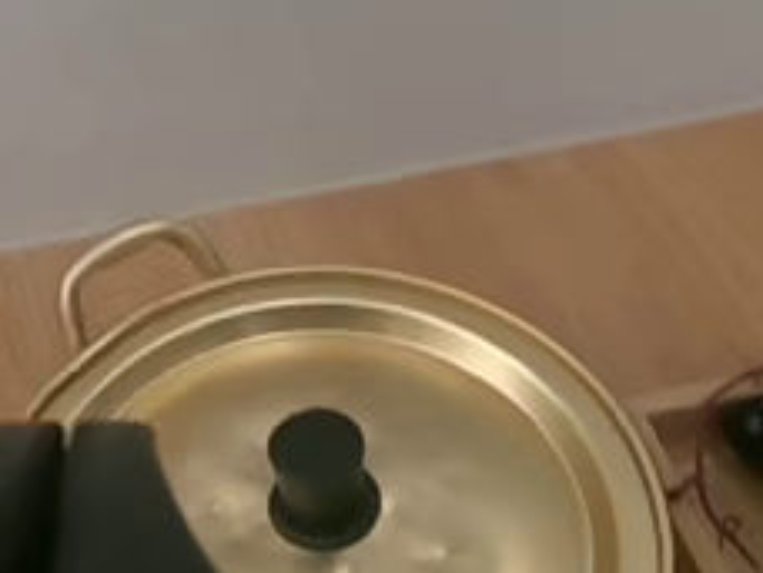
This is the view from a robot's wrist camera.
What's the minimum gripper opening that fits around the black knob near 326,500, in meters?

0.024

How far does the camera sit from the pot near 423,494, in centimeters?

32.7

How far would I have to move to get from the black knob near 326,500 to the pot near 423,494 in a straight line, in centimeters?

3.2

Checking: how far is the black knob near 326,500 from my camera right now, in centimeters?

30.8

